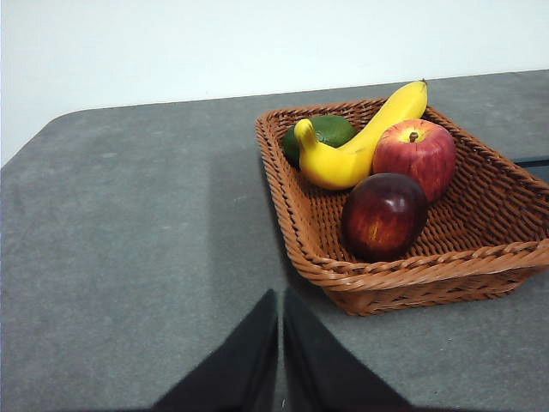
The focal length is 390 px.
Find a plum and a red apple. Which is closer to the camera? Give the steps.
Plum: at (383, 216), depth ≈ 26.7 cm
Red apple: at (415, 155), depth ≈ 31.8 cm
Comparison: 26.7 < 31.8
Closer: plum
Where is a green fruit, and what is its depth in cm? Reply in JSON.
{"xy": [324, 131], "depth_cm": 40.0}
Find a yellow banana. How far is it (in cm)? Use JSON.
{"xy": [360, 142], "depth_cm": 37.7}
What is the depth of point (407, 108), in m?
0.394
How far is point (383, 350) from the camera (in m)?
0.243
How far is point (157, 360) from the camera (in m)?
0.244
